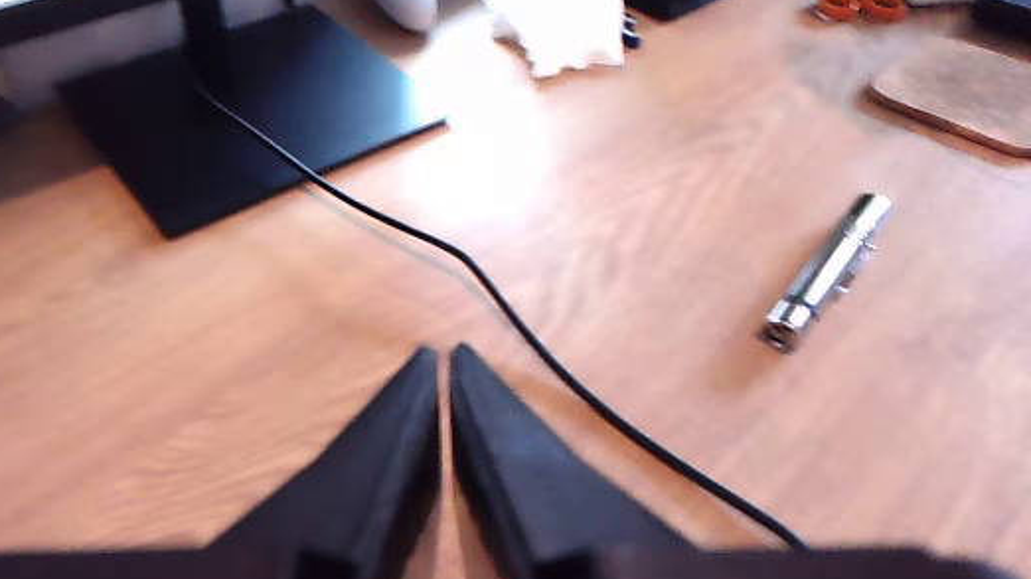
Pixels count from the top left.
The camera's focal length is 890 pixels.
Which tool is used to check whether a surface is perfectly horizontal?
A spirit level.
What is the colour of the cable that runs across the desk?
The cable is black.
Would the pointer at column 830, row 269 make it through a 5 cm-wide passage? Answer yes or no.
yes
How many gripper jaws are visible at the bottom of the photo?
There are two gripper jaws visible.
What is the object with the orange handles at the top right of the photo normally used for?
It appears to be a pair of scissors, which is normally used for cutting materials such as paper.
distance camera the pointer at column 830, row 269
around 39.7 cm
